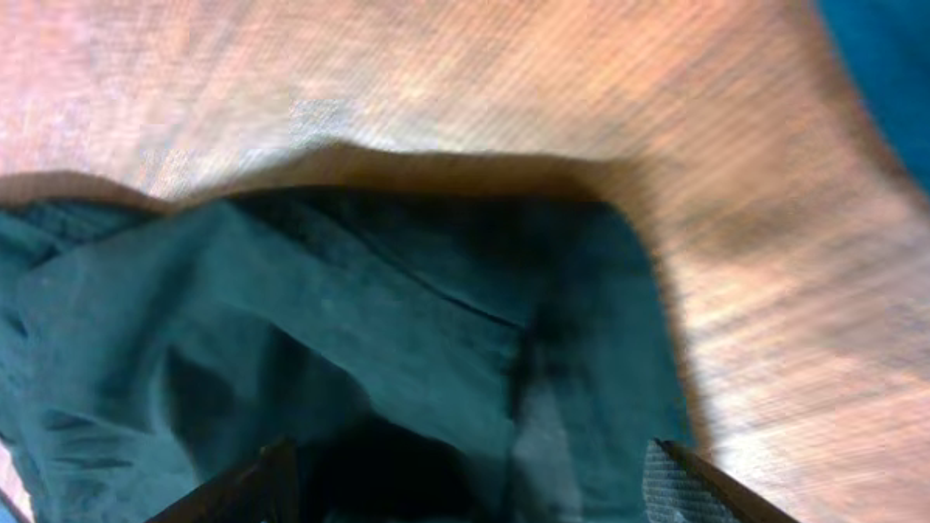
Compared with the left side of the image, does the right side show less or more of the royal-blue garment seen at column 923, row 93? more
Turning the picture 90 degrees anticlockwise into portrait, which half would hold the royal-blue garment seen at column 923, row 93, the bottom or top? top
